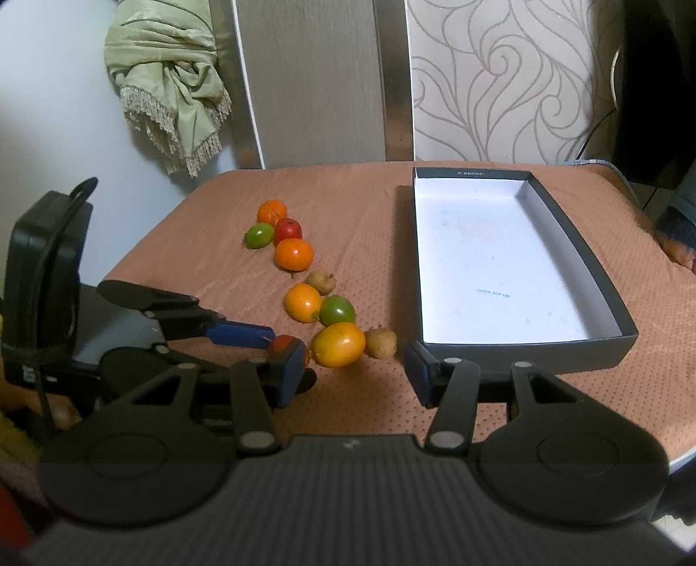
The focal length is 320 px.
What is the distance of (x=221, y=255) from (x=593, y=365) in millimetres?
406

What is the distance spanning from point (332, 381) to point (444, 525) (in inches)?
7.83

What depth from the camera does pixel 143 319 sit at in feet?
0.546

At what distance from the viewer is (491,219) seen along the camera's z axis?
1.246 ft

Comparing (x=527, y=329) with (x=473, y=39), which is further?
(x=473, y=39)

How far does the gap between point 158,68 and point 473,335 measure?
25.92 inches

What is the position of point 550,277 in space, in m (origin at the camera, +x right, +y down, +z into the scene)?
(0.199, 0.008, 0.286)

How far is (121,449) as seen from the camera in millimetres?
44

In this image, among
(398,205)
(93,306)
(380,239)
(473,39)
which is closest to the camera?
(93,306)

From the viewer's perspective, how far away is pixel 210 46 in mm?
487

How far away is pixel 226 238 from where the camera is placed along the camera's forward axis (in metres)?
0.408

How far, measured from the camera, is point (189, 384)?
2.88 inches

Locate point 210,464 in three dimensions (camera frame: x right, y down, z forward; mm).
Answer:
(-26, 35, 46)

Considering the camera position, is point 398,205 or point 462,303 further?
point 398,205

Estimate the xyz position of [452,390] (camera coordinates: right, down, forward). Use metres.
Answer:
(0.025, 0.031, 0.077)

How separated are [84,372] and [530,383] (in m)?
0.174

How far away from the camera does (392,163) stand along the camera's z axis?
22.21 inches

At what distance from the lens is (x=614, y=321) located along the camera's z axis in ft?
0.657

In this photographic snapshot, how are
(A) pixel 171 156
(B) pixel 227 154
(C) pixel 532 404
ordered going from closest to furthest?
(C) pixel 532 404, (A) pixel 171 156, (B) pixel 227 154

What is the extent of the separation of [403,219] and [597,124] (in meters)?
0.545

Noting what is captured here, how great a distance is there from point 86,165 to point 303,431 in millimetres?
626

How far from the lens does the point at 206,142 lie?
590 millimetres

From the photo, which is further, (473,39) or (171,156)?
(171,156)
